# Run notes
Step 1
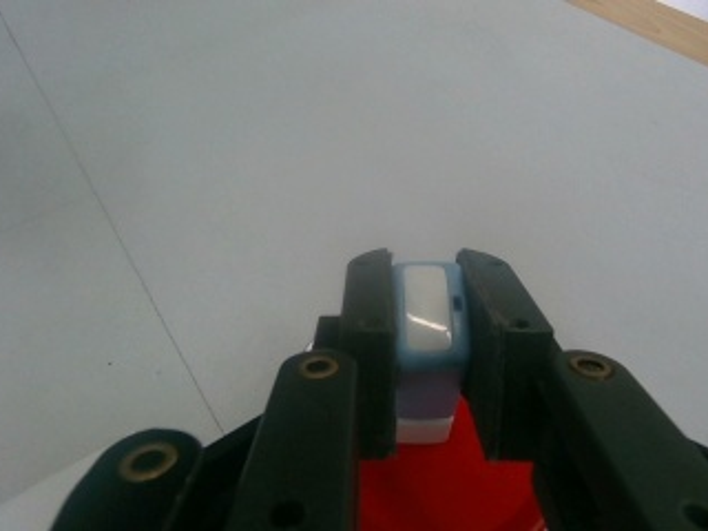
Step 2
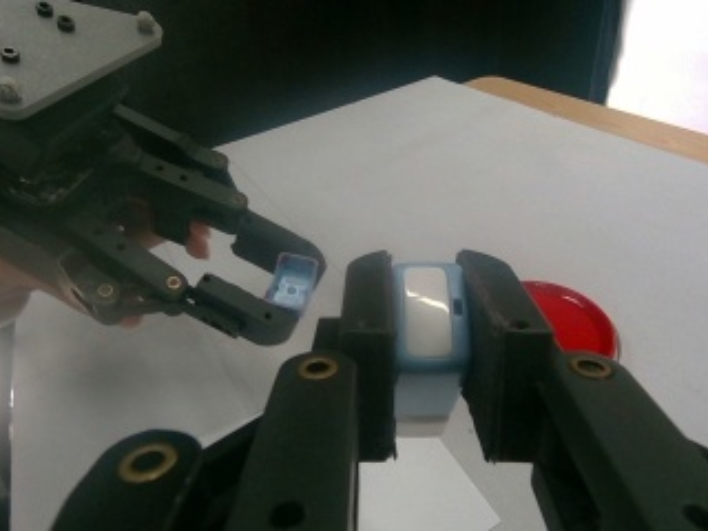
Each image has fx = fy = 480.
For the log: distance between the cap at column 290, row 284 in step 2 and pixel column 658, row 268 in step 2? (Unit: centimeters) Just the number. 22.9
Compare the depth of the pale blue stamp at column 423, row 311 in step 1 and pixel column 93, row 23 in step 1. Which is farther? pixel column 93, row 23 in step 1
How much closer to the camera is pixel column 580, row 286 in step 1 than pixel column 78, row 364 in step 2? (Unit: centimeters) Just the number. 12.7
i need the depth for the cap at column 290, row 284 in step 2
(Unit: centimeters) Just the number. 19.5
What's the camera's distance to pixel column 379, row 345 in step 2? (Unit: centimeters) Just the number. 7.5
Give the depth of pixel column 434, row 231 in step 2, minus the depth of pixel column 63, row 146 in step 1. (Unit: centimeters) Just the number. 12.4
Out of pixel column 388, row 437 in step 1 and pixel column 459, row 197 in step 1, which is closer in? pixel column 388, row 437 in step 1
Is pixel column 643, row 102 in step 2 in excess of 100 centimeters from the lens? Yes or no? yes
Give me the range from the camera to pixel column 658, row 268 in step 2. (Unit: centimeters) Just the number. 28.2
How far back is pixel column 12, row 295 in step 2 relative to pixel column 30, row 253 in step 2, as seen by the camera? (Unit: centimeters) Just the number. 5.4
